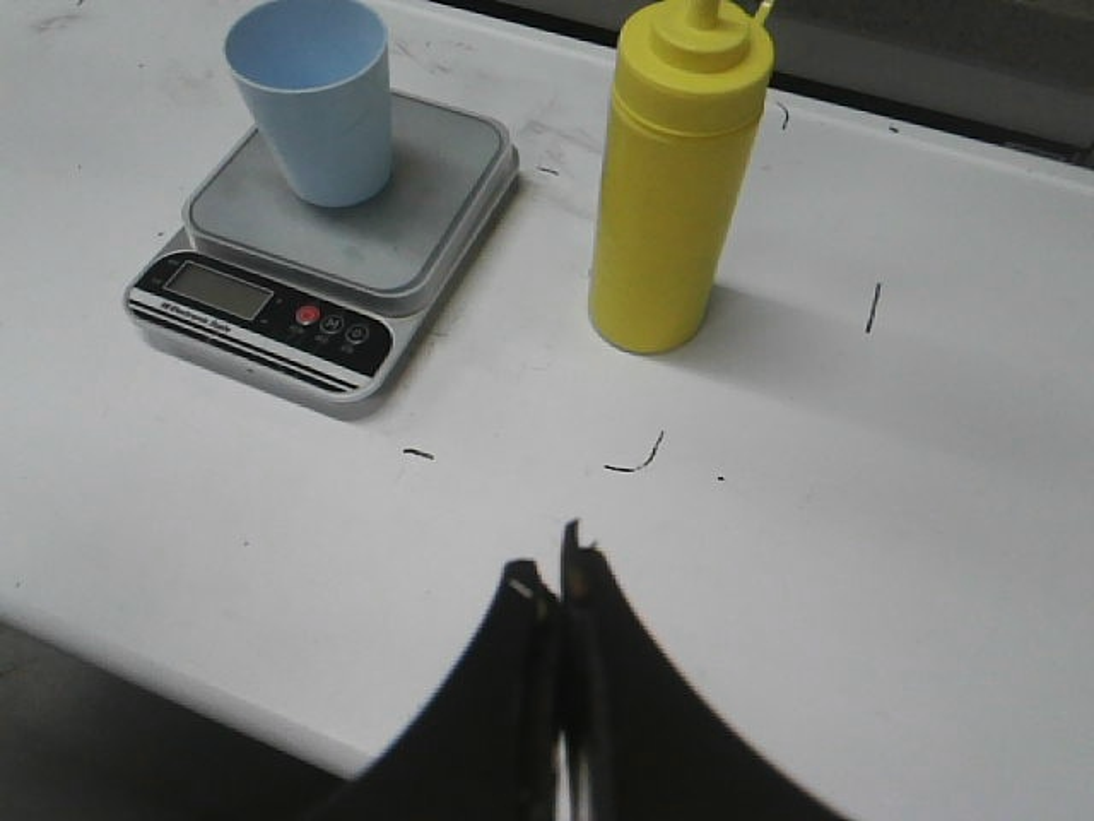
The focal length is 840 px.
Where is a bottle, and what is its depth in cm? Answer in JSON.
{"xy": [696, 59], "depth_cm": 31.2}
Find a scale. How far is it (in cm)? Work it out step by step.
Location: (305, 300)
Edges: (218, 167), (439, 304)
Span in the image = sqrt((439 - 218)^2 + (304 - 167)^2) = 260 px
Real span: about 14.7 cm
Distance from the camera = focal length * real span / span in the image = 840 * 14.7 / 260 = 47.5 cm
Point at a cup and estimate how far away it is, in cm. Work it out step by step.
Location: (305, 59)
Edges: (247, 103), (390, 103)
Span in the image = 390 - 247 = 143 px
Real span: about 6.6 cm
Distance from the camera = focal length * real span / span in the image = 840 * 6.6 / 143 = 38.8 cm
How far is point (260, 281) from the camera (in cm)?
44.1
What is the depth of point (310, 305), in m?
0.433
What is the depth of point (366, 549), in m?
0.382
